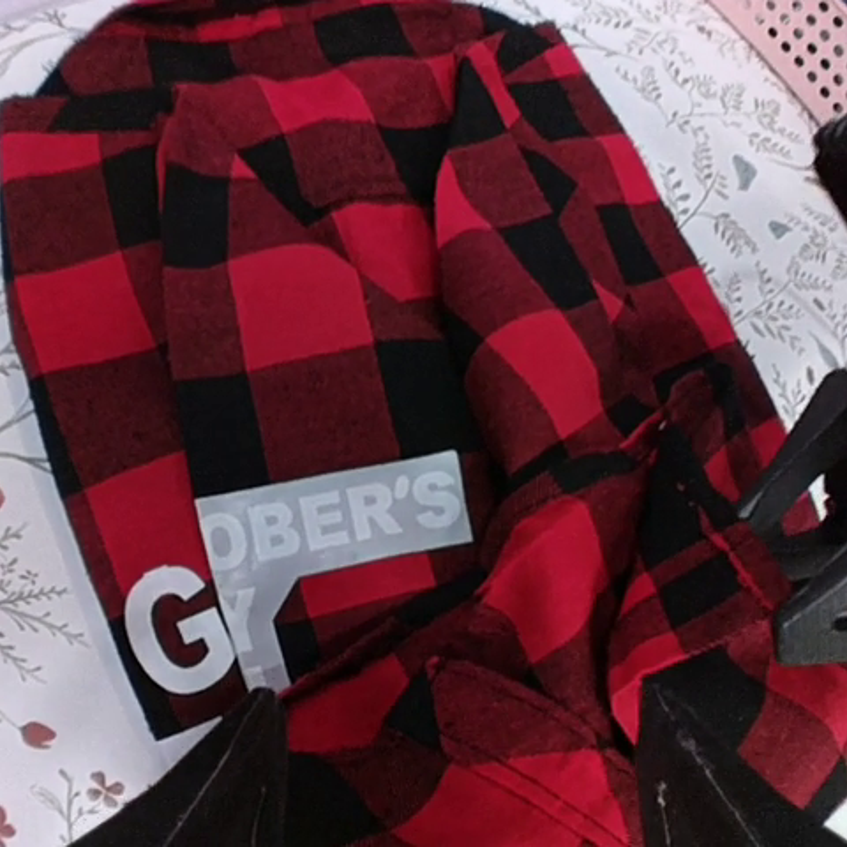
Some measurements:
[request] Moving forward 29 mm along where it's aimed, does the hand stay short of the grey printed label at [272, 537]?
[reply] yes
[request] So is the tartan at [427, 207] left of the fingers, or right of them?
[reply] left
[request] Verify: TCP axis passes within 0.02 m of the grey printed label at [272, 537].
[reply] no
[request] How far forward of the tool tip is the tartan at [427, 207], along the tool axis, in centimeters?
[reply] about 16.8 cm
